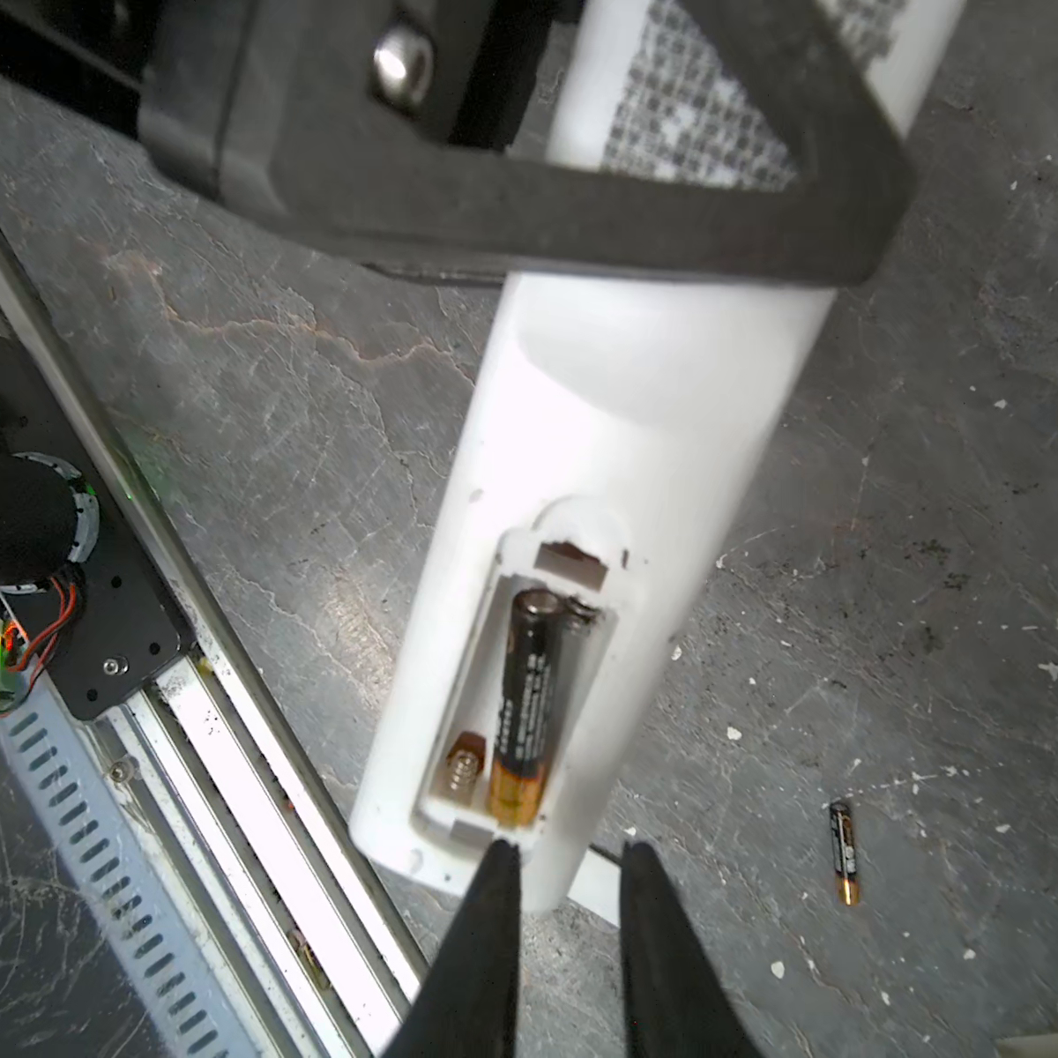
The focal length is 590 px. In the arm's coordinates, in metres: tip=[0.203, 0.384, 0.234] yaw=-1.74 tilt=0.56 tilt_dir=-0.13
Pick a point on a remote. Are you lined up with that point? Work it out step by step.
Remote: at (613, 477)
Spot straight below the gripper: (567, 828)
Offset right in the image ≈ 0.008 m
Offset up in the image ≈ 0.058 m
Image right, in the arm's axes = (cos(yaw), sin(yaw)) = (cos(-1.74), sin(-1.74)) = (-0.168, -0.986)
Image up, in the arm's axes = (-sin(yaw), cos(yaw)) = (0.986, -0.168)
Move = offset right · image right + offset up · image up = 0.008 · (-0.168, -0.986) + 0.058 · (0.986, -0.168) = (0.056, -0.018) m
Goal = tip + move = (0.203, 0.384) + (0.056, -0.018) = (0.259, 0.366) m
Length of the move = √(0.056² + (-0.018)²) = 0.059 m
Lined up (within 0.02 m)? 0.059 ≥ 0.02, so no
